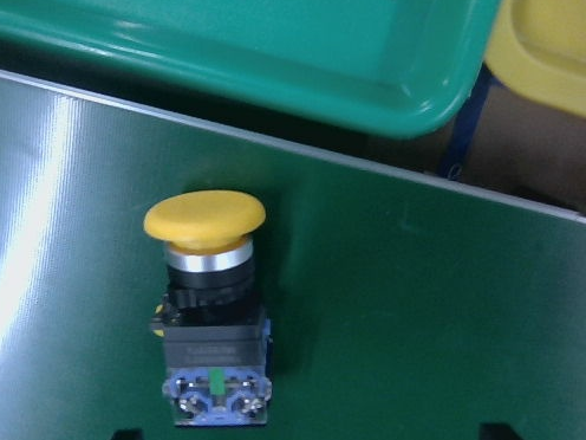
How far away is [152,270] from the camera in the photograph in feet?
0.659

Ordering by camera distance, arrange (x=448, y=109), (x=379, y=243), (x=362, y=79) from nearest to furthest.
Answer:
1. (x=379, y=243)
2. (x=448, y=109)
3. (x=362, y=79)

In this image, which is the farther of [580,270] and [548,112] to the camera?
[548,112]

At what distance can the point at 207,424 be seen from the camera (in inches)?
7.09

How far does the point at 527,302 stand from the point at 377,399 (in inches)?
2.59

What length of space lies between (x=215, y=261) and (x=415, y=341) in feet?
0.276

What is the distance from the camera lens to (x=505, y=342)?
0.674 ft

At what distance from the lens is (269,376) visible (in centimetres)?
20.6

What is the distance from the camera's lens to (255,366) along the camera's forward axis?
0.173 meters

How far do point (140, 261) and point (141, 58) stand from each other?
83mm

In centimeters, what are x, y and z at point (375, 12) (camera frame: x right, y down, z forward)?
(3.5, -8.8, 23.9)

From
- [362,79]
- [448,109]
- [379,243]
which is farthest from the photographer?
[362,79]

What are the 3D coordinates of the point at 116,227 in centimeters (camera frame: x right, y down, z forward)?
(-6.4, 0.3, 19.7)

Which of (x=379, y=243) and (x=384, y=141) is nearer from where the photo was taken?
(x=379, y=243)

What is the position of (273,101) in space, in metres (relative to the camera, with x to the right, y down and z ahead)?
(-0.008, -0.048, 0.223)

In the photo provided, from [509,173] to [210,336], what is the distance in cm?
16.5

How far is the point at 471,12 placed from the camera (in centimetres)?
21.7

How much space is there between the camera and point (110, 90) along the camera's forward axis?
0.811 feet

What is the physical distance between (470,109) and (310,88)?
79 mm

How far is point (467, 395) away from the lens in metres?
0.210

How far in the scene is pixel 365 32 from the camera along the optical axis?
24.1 centimetres

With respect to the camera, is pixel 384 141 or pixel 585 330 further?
pixel 384 141

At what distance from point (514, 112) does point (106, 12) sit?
0.612ft
